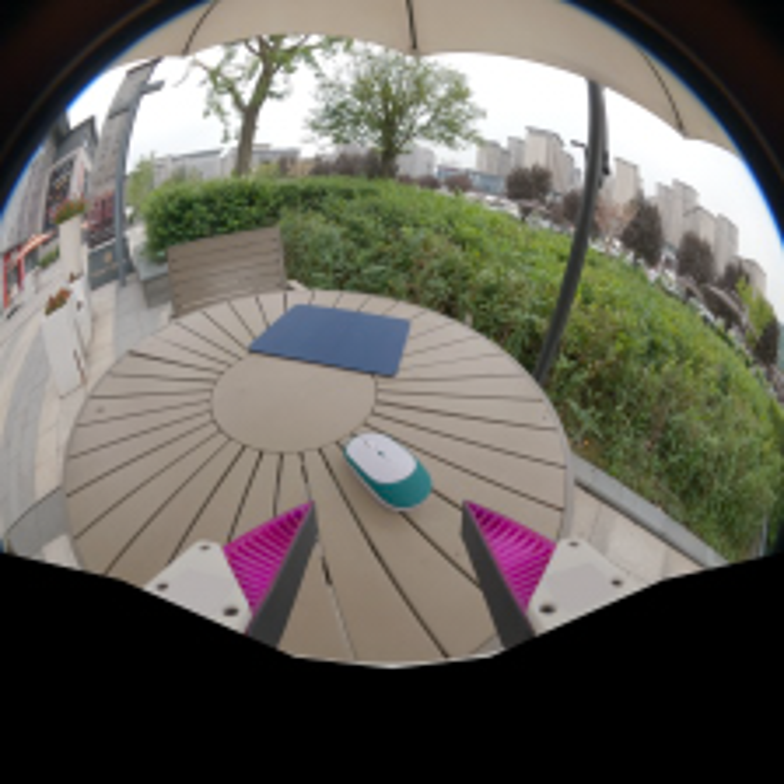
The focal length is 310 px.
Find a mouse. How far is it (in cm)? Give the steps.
Position in the image: (386, 470)
Opposite edges: (370, 488), (405, 453)
Span in pixels = √((405 - 370)² + (488 - 453)²) = 49 px
True span ≈ 5.0 cm
Distance = focal length · true span / span in pixels = 310 · 5.0 / 49 = 31.6 cm
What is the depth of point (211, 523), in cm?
23.6
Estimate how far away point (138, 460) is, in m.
0.26
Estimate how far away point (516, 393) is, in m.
0.46
